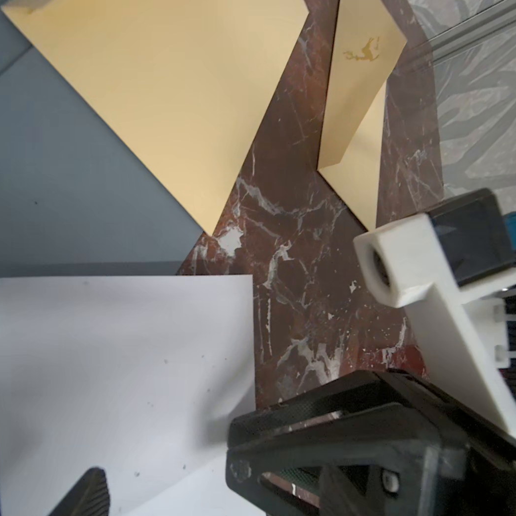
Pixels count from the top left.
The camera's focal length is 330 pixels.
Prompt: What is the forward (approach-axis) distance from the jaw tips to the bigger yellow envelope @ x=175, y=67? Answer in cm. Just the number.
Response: 12.9

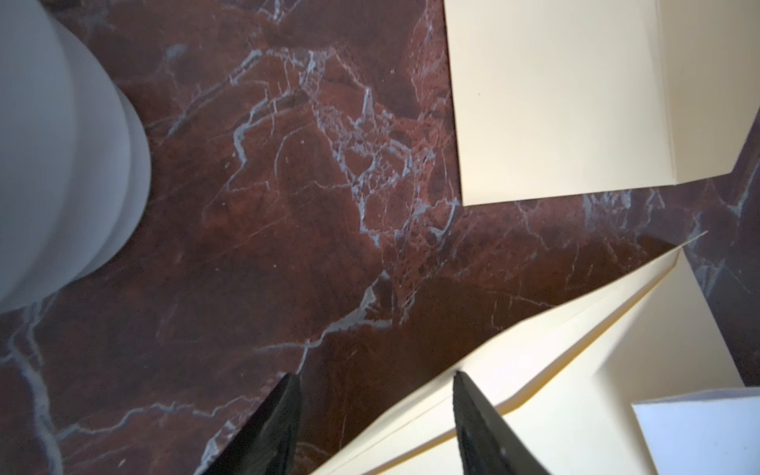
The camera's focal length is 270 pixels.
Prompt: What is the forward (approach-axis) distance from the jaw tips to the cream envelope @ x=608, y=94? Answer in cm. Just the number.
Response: 8.1

